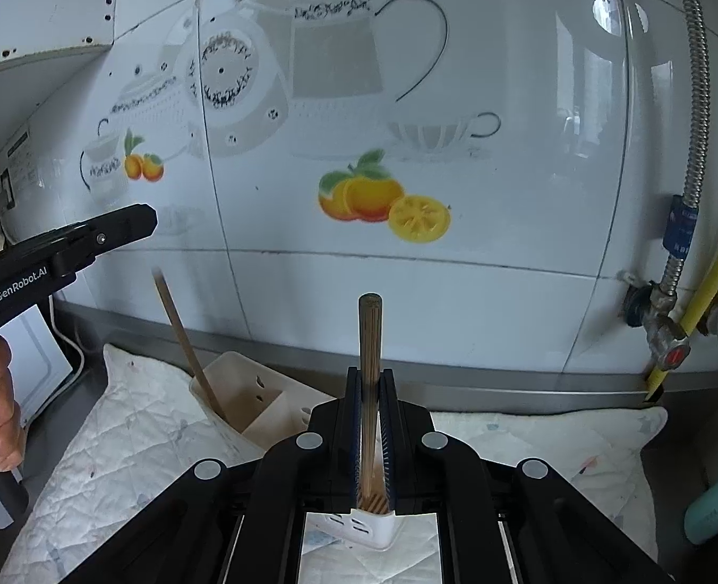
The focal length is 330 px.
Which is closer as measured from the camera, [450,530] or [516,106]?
[450,530]

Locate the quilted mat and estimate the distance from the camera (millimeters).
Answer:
[117,461], 303 millimeters

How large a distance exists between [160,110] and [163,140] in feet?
0.10

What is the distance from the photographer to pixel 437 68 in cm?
17.4

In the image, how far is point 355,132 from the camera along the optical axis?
0.21 metres

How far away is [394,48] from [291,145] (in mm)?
105

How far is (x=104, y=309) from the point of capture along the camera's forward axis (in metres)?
0.41

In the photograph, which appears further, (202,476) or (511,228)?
(511,228)

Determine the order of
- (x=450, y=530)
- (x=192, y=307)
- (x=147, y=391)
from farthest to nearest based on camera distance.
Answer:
1. (x=147, y=391)
2. (x=192, y=307)
3. (x=450, y=530)

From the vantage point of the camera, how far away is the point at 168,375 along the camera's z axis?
1.228 ft

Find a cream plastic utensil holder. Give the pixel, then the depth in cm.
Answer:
[239, 397], 29.1 cm

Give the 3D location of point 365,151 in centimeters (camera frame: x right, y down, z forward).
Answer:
(0.4, -9.9, 21.7)

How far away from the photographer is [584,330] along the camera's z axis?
24.5 cm

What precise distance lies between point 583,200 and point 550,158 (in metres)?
0.04

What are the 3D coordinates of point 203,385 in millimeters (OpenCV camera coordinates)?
(-133, 79, 250)

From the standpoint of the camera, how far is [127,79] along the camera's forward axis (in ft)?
0.69

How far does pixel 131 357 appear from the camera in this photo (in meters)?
0.39

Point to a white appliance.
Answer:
(32, 355)

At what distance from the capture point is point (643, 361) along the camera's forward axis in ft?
0.79

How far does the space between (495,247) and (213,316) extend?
0.30 metres
